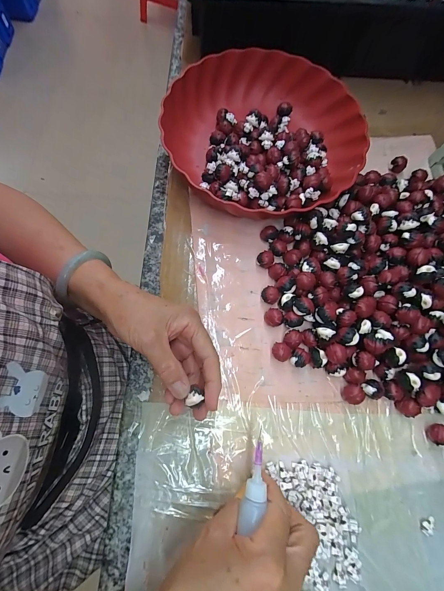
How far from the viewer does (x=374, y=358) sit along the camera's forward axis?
0.906ft

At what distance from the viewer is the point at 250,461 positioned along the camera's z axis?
0.837 ft

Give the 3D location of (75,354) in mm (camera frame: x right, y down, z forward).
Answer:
(-175, 70, 300)

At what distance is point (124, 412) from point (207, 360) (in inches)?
4.43

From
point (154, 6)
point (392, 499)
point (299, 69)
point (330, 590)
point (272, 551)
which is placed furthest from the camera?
point (154, 6)

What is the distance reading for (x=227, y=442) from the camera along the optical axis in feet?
0.852

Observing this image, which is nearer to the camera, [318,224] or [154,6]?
[318,224]

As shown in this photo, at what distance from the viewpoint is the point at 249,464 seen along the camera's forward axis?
255 mm

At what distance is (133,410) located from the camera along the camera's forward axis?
26.5 cm

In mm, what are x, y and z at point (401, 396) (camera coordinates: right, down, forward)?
(179, 103, 283)

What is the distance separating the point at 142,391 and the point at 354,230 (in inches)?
11.33

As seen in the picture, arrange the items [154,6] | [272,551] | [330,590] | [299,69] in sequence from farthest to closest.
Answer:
1. [154,6]
2. [299,69]
3. [330,590]
4. [272,551]

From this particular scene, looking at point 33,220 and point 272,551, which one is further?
point 33,220

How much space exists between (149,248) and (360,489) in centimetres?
33.7

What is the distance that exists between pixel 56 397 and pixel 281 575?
0.657 ft

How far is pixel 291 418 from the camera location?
10.80 inches

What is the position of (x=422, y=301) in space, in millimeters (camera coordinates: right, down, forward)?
(201, 6, 292)

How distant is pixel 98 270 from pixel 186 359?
124 millimetres

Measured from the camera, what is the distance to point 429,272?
29.2 centimetres

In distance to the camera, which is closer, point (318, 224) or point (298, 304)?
point (298, 304)

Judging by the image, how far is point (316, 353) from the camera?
0.933ft

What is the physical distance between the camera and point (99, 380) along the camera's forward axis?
0.303 metres

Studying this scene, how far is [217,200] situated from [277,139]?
13.9cm
